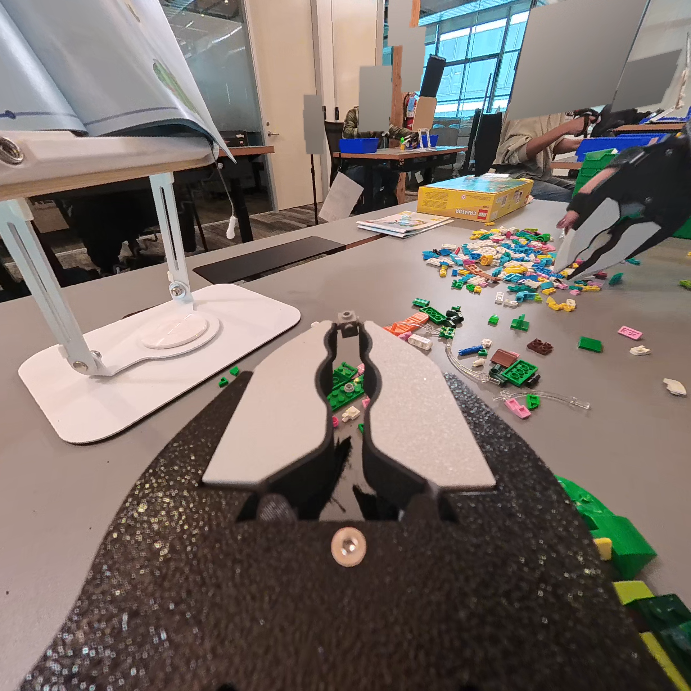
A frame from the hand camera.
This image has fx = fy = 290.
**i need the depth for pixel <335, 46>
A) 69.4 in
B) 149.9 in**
B

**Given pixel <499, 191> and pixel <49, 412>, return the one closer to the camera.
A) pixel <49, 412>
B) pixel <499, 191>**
A

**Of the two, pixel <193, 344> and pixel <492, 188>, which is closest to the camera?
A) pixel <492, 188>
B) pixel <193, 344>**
B

